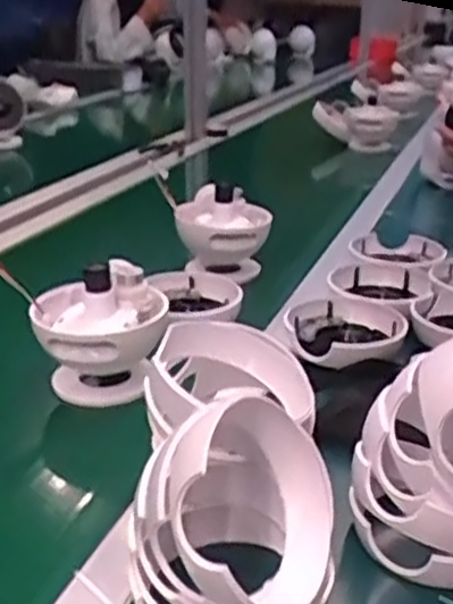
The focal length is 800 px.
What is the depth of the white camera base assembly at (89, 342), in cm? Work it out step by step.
Opposite edges: (110, 258), (109, 406)
True size ≈ 12.9 cm
Size in pixels = √((110 − 109)² + (406 − 258)²) = 148 px
Distance from the camera = focal length × true size ÷ size in pixels = 800 × 12.9 ÷ 148 = 69.7 cm
